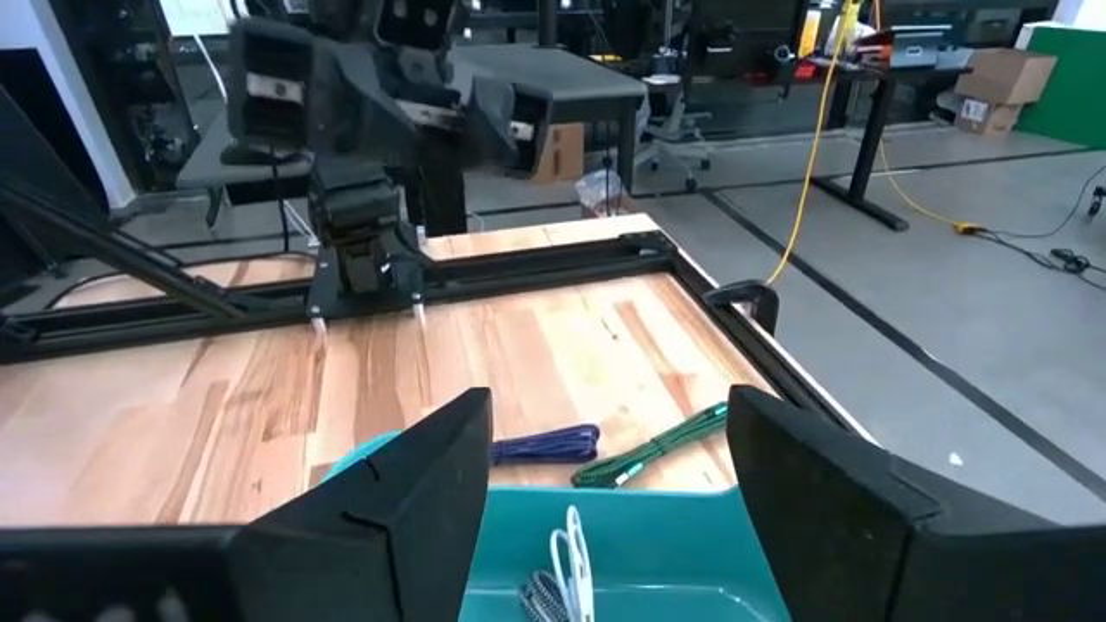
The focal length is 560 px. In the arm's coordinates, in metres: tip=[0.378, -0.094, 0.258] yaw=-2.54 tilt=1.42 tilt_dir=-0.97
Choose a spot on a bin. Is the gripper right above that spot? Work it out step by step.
Bin: pixel (693, 553)
Spot straight below the gripper: below the picture
Gap right in the picture ≈ 0.070 m
Gap up in the picture ≈ 0.144 m
Picture right, in the arm's axes = (cos(yaw), sin(yaw)) = (cos(-2.54), sin(-2.54)) = (-0.824, -0.566)
Picture up, in the arm's axes = (-sin(yaw), cos(yaw)) = (0.566, -0.824)
Move = gap right · picture right + gap up · picture up = 0.070 · (-0.824, -0.566) + 0.144 · (0.566, -0.824) = (0.024, -0.158) m
Goal = tip + move = (0.378, -0.094) + (0.024, -0.158) = (0.402, -0.252) m
Length of the move = √(0.024² + (-0.158)²) = 0.160 m
Lined up (within 0.02 m)? 0.160 ≥ 0.02, so no
